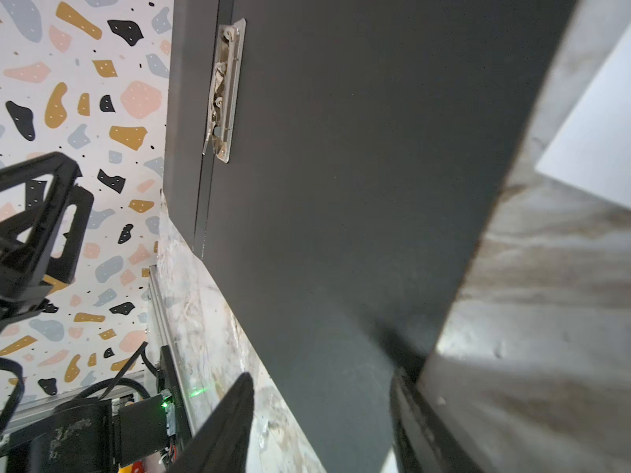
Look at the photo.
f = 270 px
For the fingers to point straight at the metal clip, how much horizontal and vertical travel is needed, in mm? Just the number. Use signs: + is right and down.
-73, -101
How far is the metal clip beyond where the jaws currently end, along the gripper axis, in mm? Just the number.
181
